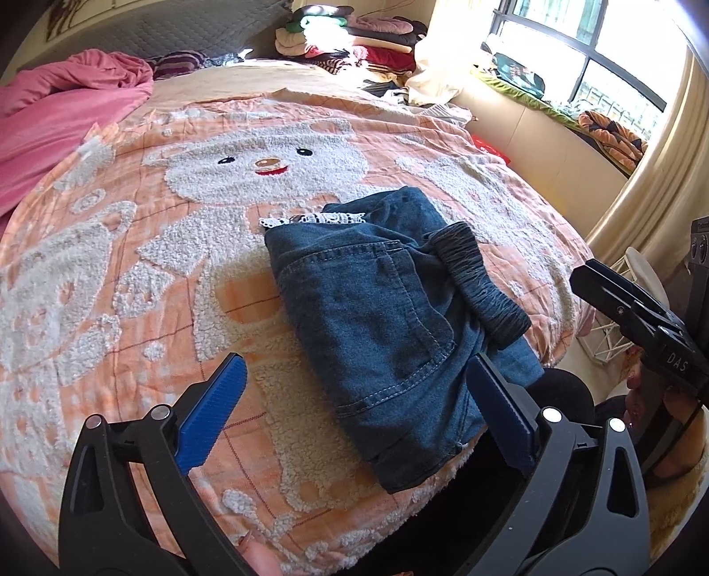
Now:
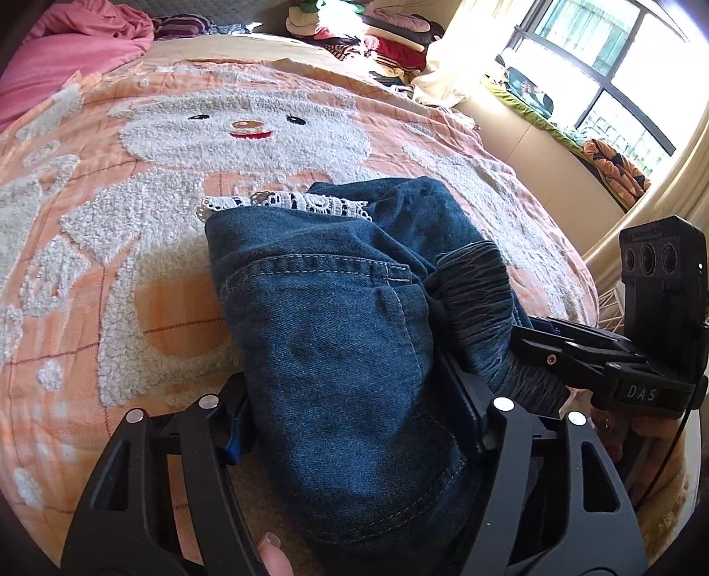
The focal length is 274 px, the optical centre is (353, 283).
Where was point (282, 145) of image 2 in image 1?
[298, 177]
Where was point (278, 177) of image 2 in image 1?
[299, 203]
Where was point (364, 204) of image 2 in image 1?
[362, 215]
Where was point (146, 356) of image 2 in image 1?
[228, 326]
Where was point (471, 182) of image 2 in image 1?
[457, 179]
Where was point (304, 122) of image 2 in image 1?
[311, 152]
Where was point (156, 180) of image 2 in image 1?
[209, 216]
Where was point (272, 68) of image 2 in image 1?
[273, 100]
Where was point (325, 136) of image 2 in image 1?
[329, 162]
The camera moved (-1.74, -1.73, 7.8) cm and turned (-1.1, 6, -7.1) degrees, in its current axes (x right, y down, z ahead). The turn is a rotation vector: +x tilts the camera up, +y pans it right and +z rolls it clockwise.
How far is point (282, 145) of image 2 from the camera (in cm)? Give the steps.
In image 1: (298, 177)
Lens distortion: too large to triangulate
Estimated depth: about 22.9 cm
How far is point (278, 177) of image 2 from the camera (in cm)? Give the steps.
In image 1: (299, 203)
Lens distortion: too large to triangulate
Estimated depth: about 19.9 cm
